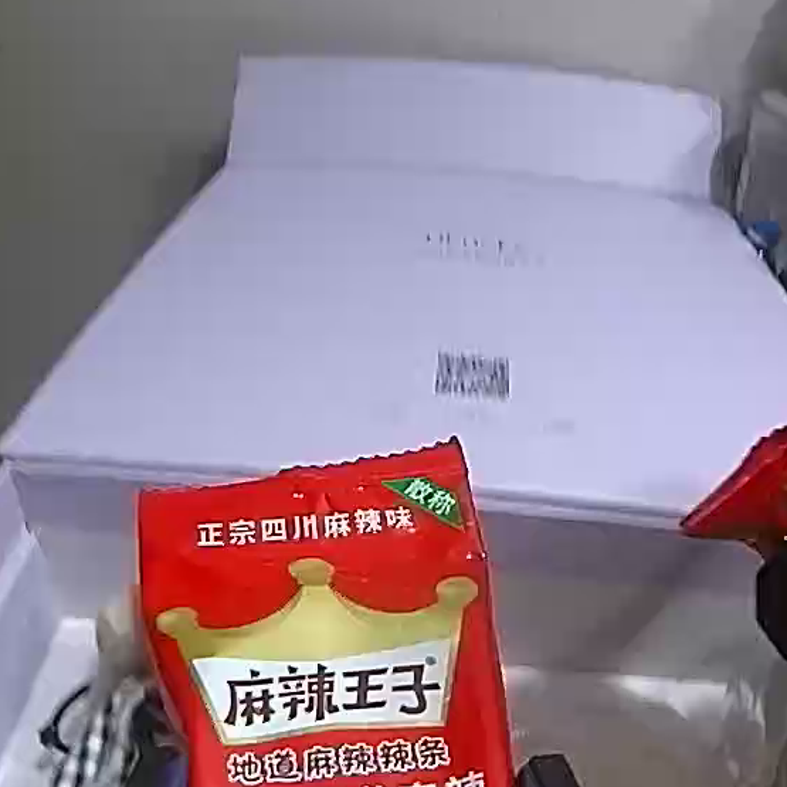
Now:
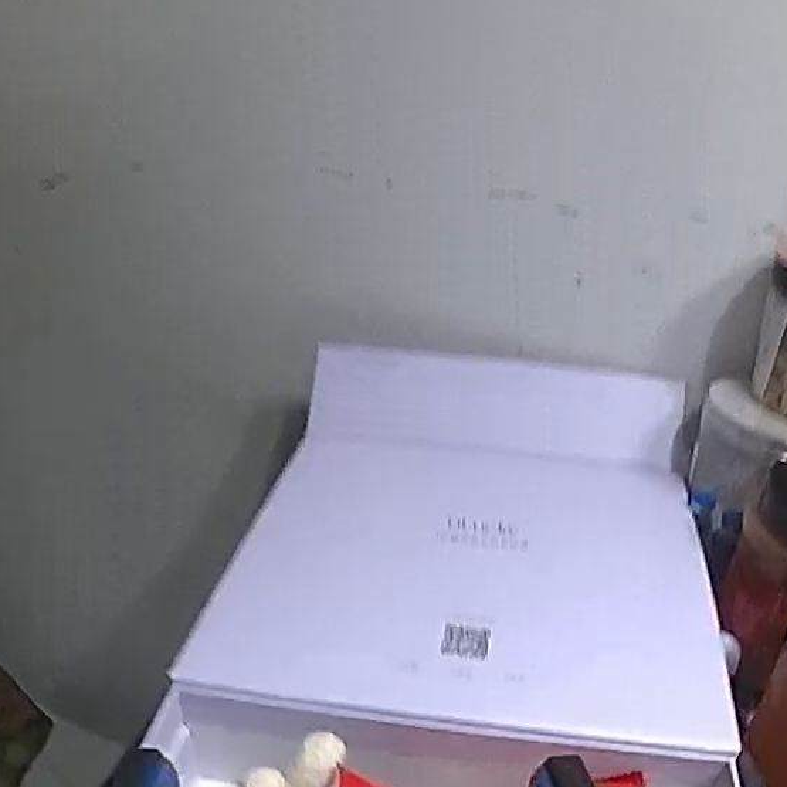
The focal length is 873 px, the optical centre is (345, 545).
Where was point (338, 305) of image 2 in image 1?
[271, 17]
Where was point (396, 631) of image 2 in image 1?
[362, 366]
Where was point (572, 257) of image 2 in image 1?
out of view
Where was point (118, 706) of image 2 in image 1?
hidden
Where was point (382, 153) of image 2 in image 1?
out of view
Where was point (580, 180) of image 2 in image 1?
out of view
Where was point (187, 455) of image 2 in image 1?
[84, 231]
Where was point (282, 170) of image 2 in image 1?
out of view
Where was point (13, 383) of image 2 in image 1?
out of view
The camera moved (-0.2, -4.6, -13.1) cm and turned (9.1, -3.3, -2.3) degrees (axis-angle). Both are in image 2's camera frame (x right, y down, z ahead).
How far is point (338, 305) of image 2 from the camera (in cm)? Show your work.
Same point in image 1: (271, 17)
Lens distortion: too large to triangulate
Estimated depth: about 53.0 cm
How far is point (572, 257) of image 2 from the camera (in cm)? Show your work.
Same point in image 1: out of view, so can't triangulate
Estimated depth: about 46.6 cm
